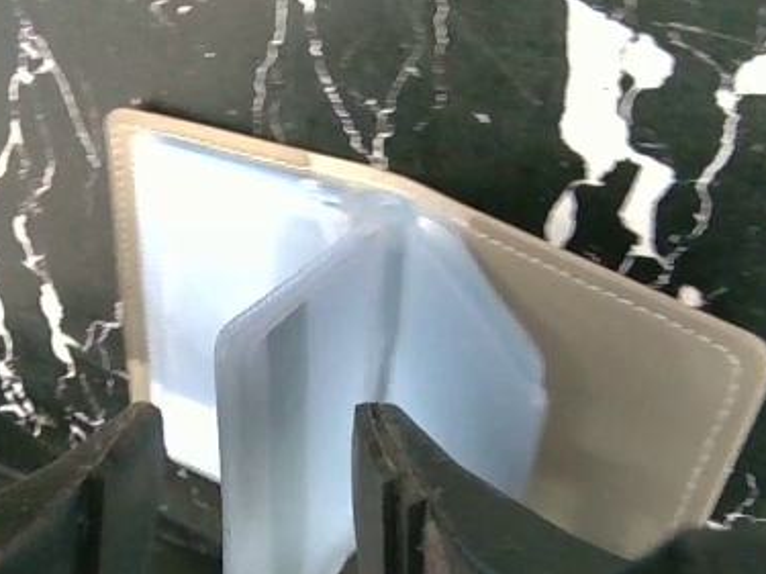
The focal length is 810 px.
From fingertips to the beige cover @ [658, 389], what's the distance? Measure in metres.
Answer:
Approx. 0.078 m.
